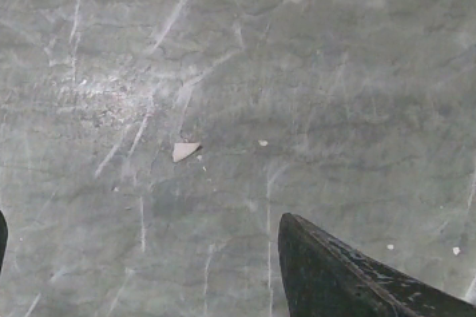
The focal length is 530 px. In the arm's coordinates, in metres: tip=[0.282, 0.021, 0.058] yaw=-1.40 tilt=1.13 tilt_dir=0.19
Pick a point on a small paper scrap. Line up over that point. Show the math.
Small paper scrap: pixel (187, 151)
Where the gripper would land: (172, 247)
Error right in the picture ≈ 0.006 m
Error up in the picture ≈ 0.036 m
Picture right, in the arm's axes = (cos(yaw), sin(yaw)) = (cos(-1.40), sin(-1.40)) = (0.170, -0.985)
Picture up, in the arm's axes = (-sin(yaw), cos(yaw)) = (0.985, 0.170)
Move = error right × picture right + error up × picture up = 0.006 × (0.170, -0.985) + 0.036 × (0.985, 0.170) = (0.036, 0.000) m
Target = tip + move = (0.282, 0.021) + (0.036, 0.000) = (0.318, 0.021) m
Distance to move = √(0.036² + 0.000²) = 0.036 m
Already lined up (within 0.02 m)? 0.036 ≥ 0.02, so no
